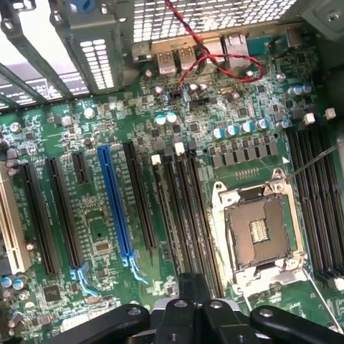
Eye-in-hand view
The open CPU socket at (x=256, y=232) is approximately 79 mm in width.
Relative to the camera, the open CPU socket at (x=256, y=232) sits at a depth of 251 mm.
